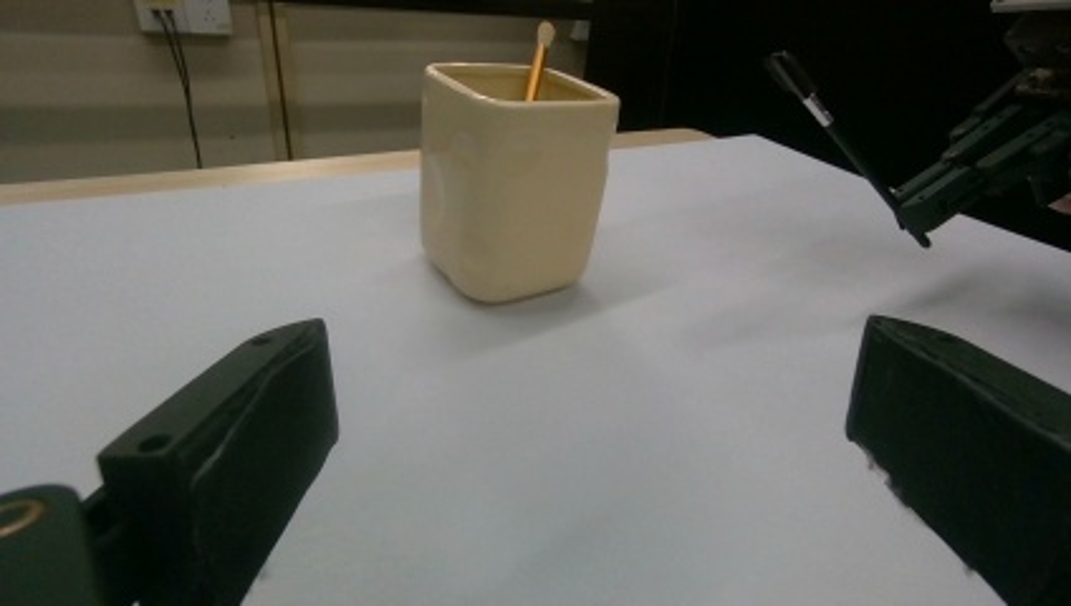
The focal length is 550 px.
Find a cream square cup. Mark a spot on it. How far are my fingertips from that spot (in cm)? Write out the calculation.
Where the fingertips would meet: at (586, 334), depth ≈ 11.2 cm
Cream square cup: at (514, 152), depth ≈ 24.6 cm
Forward = object depth − fingertip depth = 24.6 − 11.2 = 13.4 cm
Right of the fingertips ≈ -2.0 cm
Down from the fingertips ≈ -7.4 cm
Distance = √(forward² + right² + down²) = √(13.4² + (-2.0)² + (-7.4)²) = 15.4 cm
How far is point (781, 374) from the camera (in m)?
0.279
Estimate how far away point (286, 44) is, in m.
1.292
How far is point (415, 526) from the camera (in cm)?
18.3
